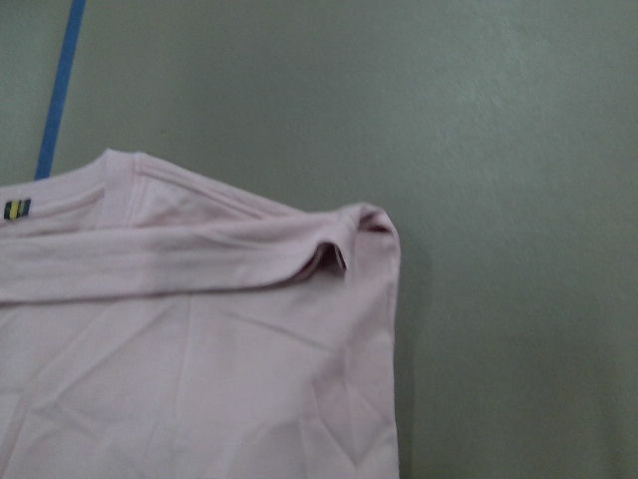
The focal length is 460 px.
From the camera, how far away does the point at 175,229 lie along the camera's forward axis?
25.9cm

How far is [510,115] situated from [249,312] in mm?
175

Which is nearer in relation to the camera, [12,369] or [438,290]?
[438,290]

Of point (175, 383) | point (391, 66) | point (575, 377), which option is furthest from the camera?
point (391, 66)

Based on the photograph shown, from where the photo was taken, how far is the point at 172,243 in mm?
257

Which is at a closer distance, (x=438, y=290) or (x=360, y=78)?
(x=438, y=290)

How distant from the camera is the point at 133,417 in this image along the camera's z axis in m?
0.238

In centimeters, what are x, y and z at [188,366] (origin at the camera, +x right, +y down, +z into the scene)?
(-6.8, 6.7, 23.9)

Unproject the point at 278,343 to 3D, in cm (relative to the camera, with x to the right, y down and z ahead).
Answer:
(-2.1, 5.4, 23.4)

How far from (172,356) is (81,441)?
0.211 ft

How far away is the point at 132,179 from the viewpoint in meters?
0.270

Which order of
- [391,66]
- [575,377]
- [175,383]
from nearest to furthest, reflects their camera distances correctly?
[575,377] < [175,383] < [391,66]

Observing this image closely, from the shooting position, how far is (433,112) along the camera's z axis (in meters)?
0.254

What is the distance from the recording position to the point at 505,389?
0.219 meters

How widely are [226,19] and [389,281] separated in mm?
190

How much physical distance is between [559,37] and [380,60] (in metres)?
0.099

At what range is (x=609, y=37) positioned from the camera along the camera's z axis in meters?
0.250

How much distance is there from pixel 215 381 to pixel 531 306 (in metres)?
0.162

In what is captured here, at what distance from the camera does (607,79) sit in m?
0.245

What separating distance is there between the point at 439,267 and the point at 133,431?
178 mm

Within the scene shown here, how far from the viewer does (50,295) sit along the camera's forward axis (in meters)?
0.261

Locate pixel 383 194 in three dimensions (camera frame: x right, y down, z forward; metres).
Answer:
(0.034, -0.024, 0.247)

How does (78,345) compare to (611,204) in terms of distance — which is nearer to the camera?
(611,204)
